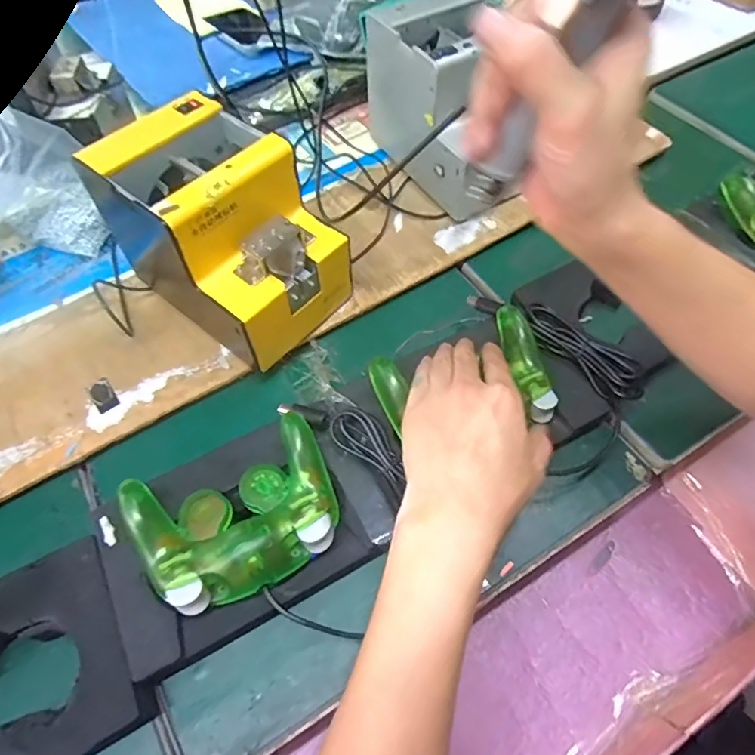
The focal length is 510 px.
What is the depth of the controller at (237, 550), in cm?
35.2
